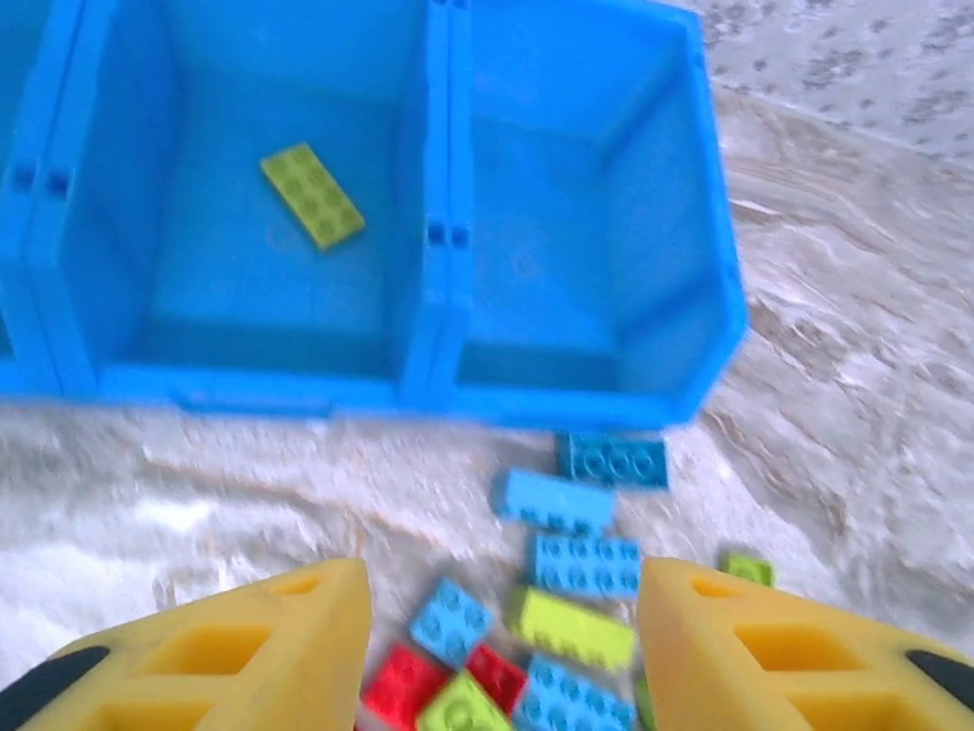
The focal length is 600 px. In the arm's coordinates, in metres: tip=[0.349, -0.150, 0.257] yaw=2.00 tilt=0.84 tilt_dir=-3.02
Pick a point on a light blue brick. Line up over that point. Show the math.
Light blue brick: at (451, 625)
Spot straight below the gripper: (357, 582)
Offset right in the picture: about 0.047 m
Offset up in the picture: about -0.020 m
Picture right, in the arm's axes = (cos(yaw), sin(yaw)) = (cos(2.00), sin(2.00)) = (-0.416, 0.909)
Picture up, in the arm's axes = (-sin(yaw), cos(yaw)) = (-0.909, -0.416)
Move = offset right * picture right + offset up * picture up = 0.047 * (-0.416, 0.909) + (-0.020) * (-0.909, -0.416) = (-0.001, 0.051) m
New position = tip + move = (0.349, -0.150) + (-0.001, 0.051) = (0.348, -0.099) m
Length of the move = sqrt((-0.001)^2 + 0.051^2) = 0.051 m
Lined up before moving (within 0.02 m)? 0.051 >= 0.02, so no
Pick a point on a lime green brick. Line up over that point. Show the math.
Lime green brick: at (752, 564)
Spot straight below the gripper: (357, 582)
Offset right in the picture: about 0.241 m
Offset up in the picture: about 0.010 m
Picture right, in the arm's axes = (cos(yaw), sin(yaw)) = (cos(2.00), sin(2.00)) = (-0.416, 0.909)
Picture up, in the arm's axes = (-sin(yaw), cos(yaw)) = (-0.909, -0.416)
Move = offset right * picture right + offset up * picture up = 0.241 * (-0.416, 0.909) + 0.010 * (-0.909, -0.416) = (-0.109, 0.215) m
New position = tip + move = (0.349, -0.150) + (-0.109, 0.215) = (0.240, 0.065) m
Length of the move = sqrt((-0.109)^2 + 0.215^2) = 0.241 m
Lined up before moving (within 0.02 m)? 0.241 >= 0.02, so no
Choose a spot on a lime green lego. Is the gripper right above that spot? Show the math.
Lime green lego: at (296, 171)
Spot straight below the gripper: (357, 582)
Offset right in the picture: about -0.056 m
Offset up in the picture: about 0.229 m
Picture right, in the arm's axes = (cos(yaw), sin(yaw)) = (cos(2.00), sin(2.00)) = (-0.416, 0.909)
Picture up, in the arm's axes = (-sin(yaw), cos(yaw)) = (-0.909, -0.416)
Move = offset right * picture right + offset up * picture up = -0.056 * (-0.416, 0.909) + 0.229 * (-0.909, -0.416) = (-0.185, -0.146) m
New position = tip + move = (0.349, -0.150) + (-0.185, -0.146) = (0.164, -0.296) m
Length of the move = sqrt((-0.185)^2 + (-0.146)^2) = 0.236 m
Lined up (within 0.02 m)? 0.236 >= 0.02, so no
